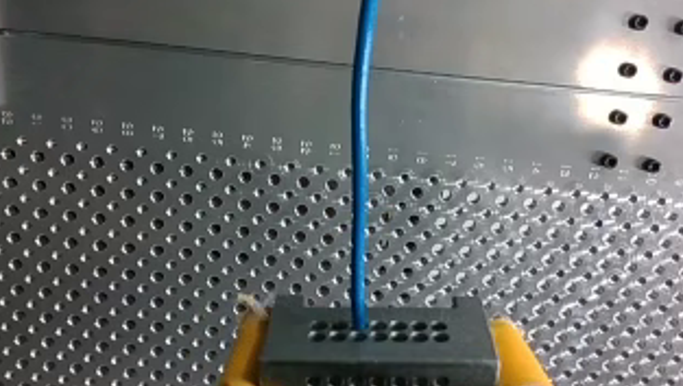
Find the depth of point (x=9, y=162). In centimeters, please.
=> roughly 46.1 centimeters
How far do you reckon point (x=190, y=360) is from point (x=121, y=284) (centimeters)?
=> roughly 7.7 centimeters
Would point (x=68, y=328) be more than 120 centimeters from the camera in this shot? Yes or no?
=> no
